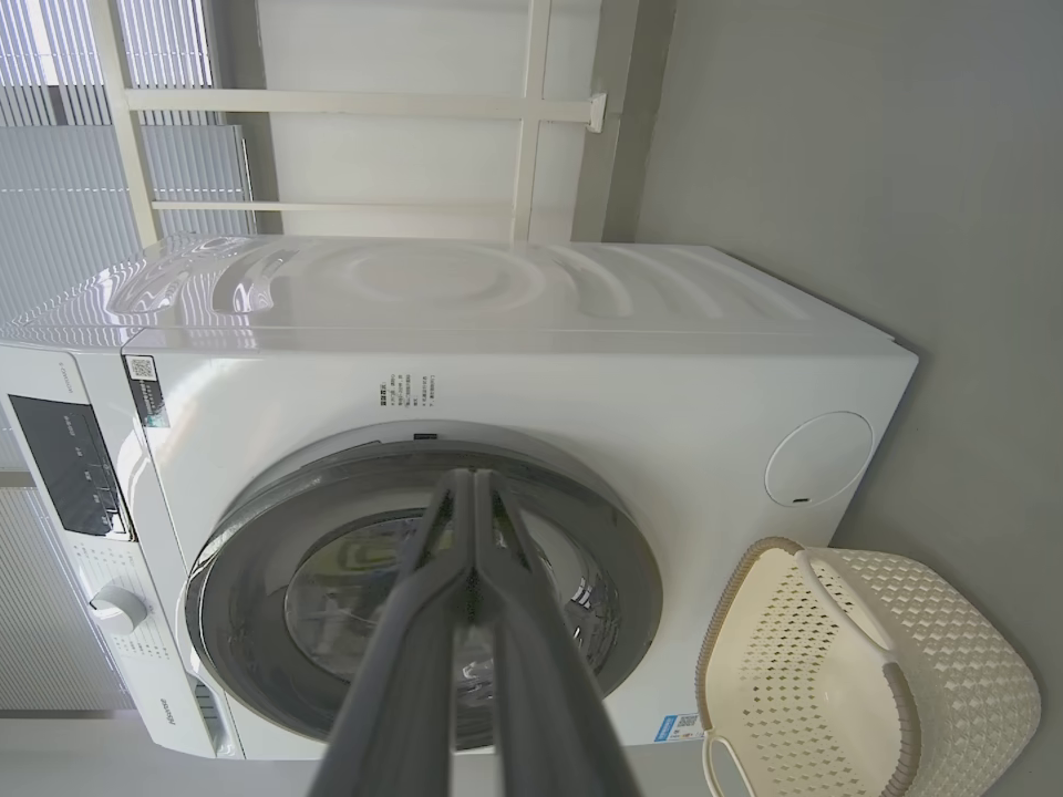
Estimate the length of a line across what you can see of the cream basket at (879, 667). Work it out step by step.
True span ~ 28.9 cm
Endpoints: (699, 667), (1027, 667)
Span in the image = 1027 - 699 = 328 px
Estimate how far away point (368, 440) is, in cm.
43.3
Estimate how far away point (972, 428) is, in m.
0.424
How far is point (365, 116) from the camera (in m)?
1.100
